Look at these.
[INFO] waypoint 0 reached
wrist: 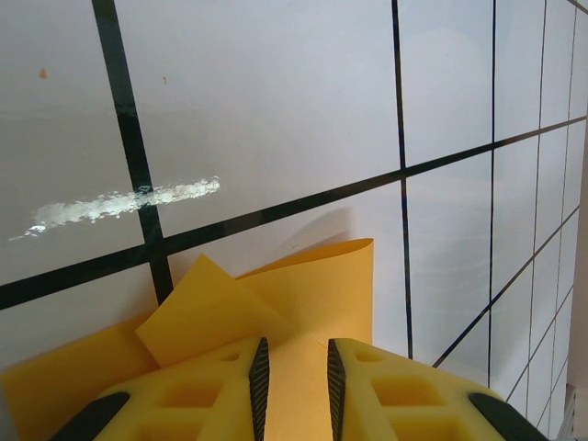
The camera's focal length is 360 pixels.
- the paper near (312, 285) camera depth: 108 mm.
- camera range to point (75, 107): 63 mm.
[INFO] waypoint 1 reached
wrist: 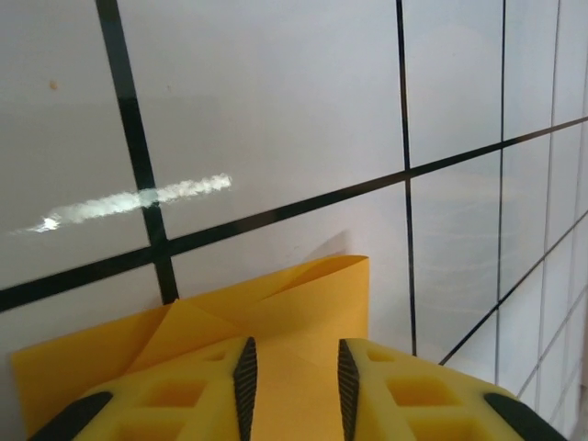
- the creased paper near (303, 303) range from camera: 108 mm.
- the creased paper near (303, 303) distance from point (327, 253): 18 mm.
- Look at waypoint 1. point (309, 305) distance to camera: 109 mm.
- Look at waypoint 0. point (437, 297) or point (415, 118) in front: Point (415, 118).
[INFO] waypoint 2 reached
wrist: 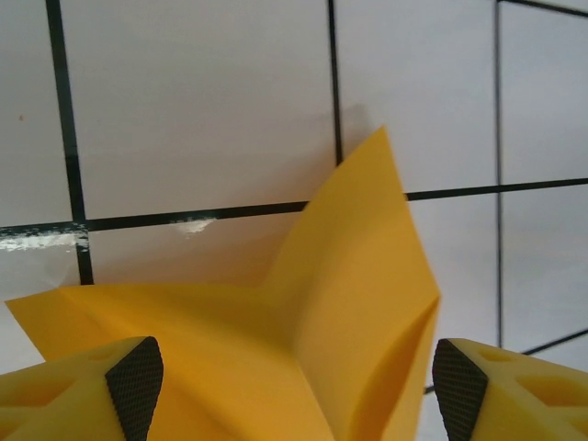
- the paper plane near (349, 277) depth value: 159 mm.
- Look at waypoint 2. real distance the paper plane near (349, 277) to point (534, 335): 142 mm.
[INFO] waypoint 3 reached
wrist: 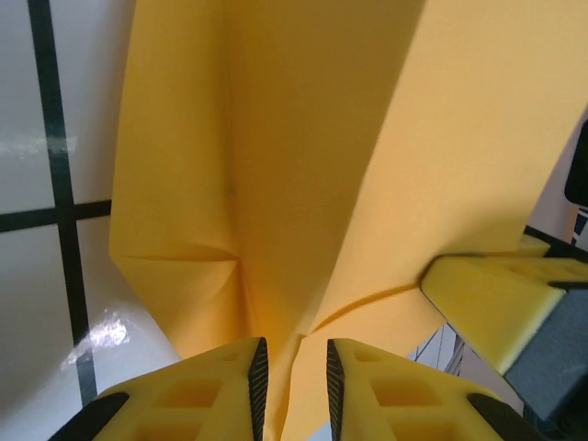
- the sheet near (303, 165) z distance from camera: 96 mm.
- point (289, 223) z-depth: 106 mm.
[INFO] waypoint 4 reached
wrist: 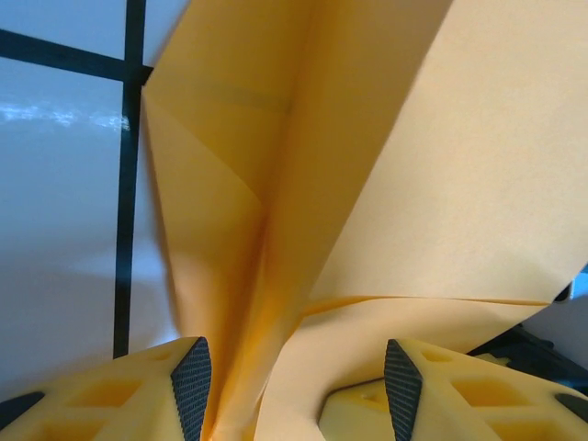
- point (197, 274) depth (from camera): 98 mm.
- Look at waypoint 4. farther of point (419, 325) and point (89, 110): Point (419, 325).
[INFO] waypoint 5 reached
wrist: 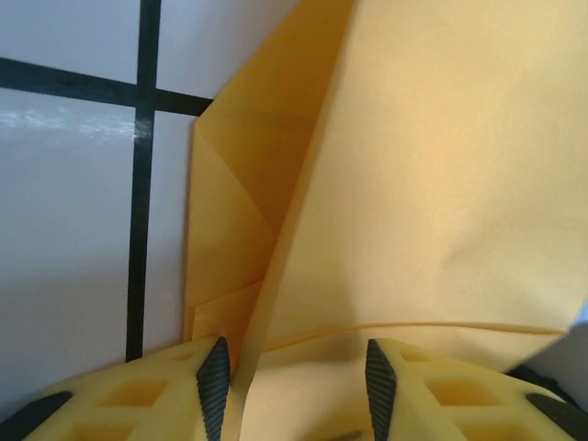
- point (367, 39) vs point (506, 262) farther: Point (506, 262).
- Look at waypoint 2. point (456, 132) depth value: 182 mm.
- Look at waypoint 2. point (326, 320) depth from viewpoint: 156 mm.
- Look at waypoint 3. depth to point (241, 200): 118 mm.
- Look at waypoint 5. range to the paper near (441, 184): 91 mm.
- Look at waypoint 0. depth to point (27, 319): 61 mm.
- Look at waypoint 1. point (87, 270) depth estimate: 70 mm.
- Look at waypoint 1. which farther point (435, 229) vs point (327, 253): Point (435, 229).
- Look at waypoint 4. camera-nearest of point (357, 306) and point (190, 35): Point (190, 35).
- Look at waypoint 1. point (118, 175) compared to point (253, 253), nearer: Point (118, 175).
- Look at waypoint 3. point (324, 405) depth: 138 mm.
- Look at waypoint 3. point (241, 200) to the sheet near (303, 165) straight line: 31 mm.
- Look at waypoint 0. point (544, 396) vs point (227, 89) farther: Point (544, 396).
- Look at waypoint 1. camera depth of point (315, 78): 104 mm.
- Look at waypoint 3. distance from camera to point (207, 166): 110 mm.
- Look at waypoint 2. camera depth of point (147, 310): 124 mm.
